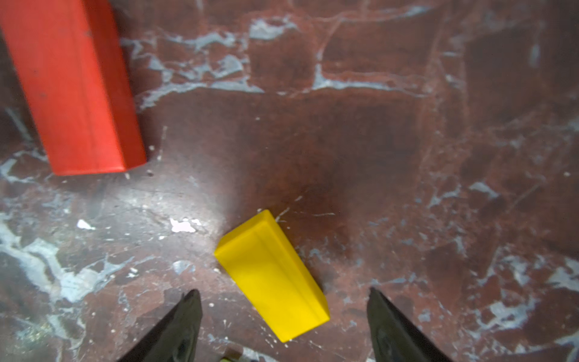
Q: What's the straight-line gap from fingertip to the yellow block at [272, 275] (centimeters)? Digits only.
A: 1.1
